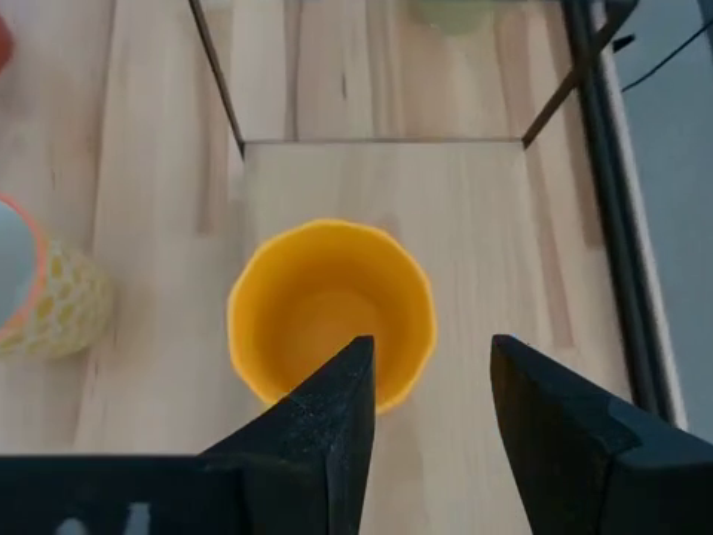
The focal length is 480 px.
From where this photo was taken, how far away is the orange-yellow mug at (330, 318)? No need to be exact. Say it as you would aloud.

Twelve inches.

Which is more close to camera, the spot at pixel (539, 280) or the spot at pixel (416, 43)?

The spot at pixel (539, 280).

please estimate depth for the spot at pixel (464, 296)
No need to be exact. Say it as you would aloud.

Twelve inches.

